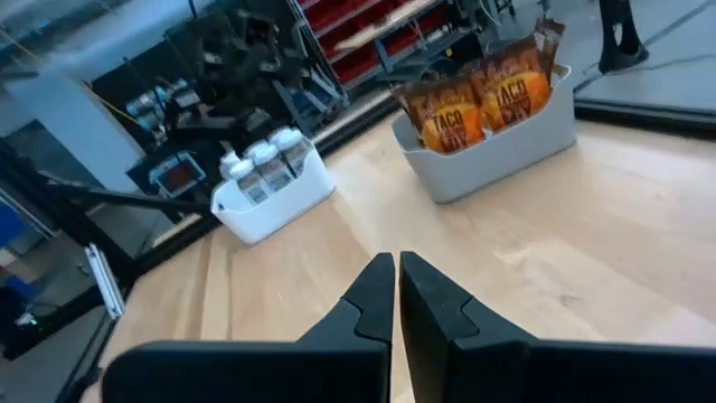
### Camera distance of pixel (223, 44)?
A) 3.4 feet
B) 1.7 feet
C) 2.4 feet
B) 1.7 feet

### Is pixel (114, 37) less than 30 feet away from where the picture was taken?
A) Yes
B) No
A) Yes

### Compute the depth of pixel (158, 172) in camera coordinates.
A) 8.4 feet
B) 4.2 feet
A) 8.4 feet

